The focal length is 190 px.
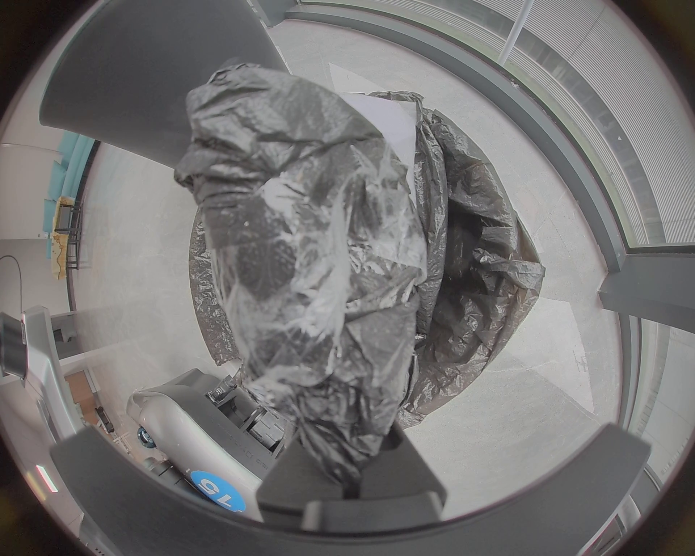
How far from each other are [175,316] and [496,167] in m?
0.906

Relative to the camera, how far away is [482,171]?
0.083 metres

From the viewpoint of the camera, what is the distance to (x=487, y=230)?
0.313ft

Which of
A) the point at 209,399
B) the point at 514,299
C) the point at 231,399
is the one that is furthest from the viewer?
the point at 231,399

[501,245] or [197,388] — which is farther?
[197,388]

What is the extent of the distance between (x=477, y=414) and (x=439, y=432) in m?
0.096

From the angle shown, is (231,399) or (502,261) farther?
(231,399)

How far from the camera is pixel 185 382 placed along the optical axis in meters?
0.294

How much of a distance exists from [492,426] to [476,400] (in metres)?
0.119

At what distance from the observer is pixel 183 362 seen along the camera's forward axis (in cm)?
45.7

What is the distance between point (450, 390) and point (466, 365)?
0.018m

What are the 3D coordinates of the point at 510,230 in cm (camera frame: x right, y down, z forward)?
(9.4, -2.8, 8.5)

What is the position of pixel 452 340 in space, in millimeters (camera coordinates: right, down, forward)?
(70, 41, 111)

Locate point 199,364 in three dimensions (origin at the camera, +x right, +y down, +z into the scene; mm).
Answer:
(-440, 254, 441)

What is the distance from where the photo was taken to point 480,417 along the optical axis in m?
0.313

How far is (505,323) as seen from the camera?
8.6 centimetres

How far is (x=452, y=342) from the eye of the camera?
111 millimetres

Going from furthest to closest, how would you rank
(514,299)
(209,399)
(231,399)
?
(231,399) → (209,399) → (514,299)

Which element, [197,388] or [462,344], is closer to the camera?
[462,344]

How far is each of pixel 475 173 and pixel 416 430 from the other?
482 millimetres

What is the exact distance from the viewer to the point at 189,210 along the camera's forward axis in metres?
0.406

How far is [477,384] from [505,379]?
7.3 cm

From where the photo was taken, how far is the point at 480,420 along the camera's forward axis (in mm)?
313
